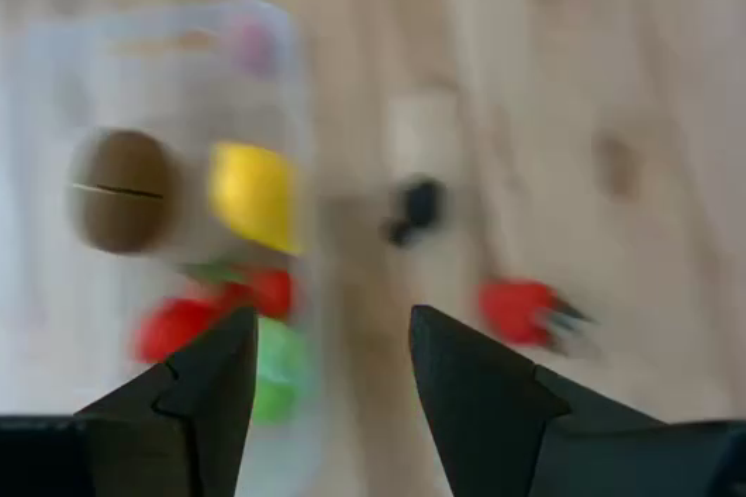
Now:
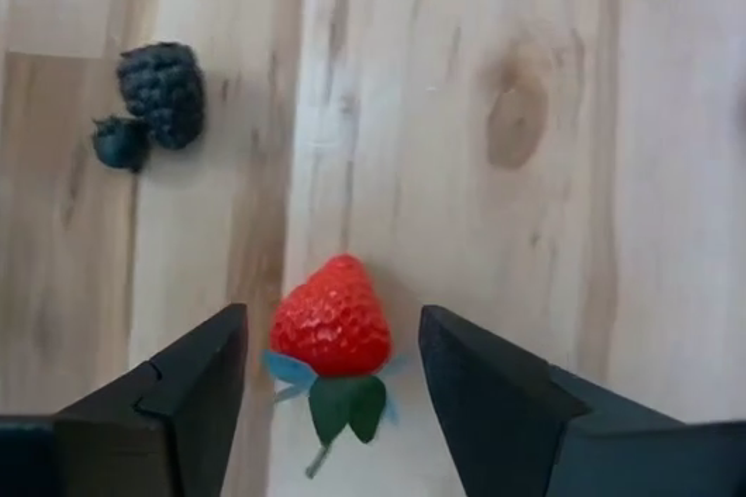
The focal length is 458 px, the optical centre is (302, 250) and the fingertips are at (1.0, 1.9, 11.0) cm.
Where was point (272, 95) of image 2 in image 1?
[473, 184]
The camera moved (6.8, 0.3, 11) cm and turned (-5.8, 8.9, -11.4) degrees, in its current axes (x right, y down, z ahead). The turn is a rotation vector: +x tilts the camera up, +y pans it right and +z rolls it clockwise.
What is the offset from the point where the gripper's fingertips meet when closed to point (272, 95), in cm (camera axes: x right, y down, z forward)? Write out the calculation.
Match in image 1: (473, 184)
Lens distortion: small
Corrected for the turn = (473, 184) rotated by (5.8, -8.9, 11.4) degrees = (412, 168)
Shift in x = 412 − 272 = 140 px
Pixels from centre = 412 − 302 = 110 px
Depth = (focal length × move right − pixels from centre × move ahead) / shift = (458 × 6.8 − 110 × 11) / 140 = (3114.4 − 1210) / 140 = 1904.4 / 140 = 13.6 cm
Right of the camera = (x − centre x) × depth / focal length = (272 − 302) × 13.6 / 458 = -0.9 cm
Down from the camera = (y − centre y) × depth / focal length = (95 − 250) × 13.6 / 458 = -4.6 cm
From the fingertips = (right, down, depth) − fingertips = (-0.9, -4.6, 13.6) − (1.0, 1.9, 11.0) = (-1.9, -6.5, 2.6) cm
Between the fingers? no
